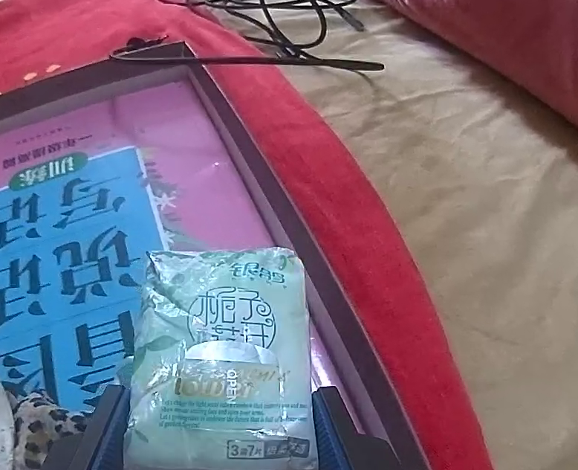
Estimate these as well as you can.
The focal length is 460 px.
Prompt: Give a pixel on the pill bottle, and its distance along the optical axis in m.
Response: Can't see any pill bottle

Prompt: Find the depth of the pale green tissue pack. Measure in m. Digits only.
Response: 0.121

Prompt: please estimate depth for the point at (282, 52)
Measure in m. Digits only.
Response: 0.357

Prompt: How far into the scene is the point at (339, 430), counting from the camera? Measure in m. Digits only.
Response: 0.098

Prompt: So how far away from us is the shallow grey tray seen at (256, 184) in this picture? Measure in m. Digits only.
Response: 0.223

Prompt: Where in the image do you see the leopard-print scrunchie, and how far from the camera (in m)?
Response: (44, 425), 0.132 m

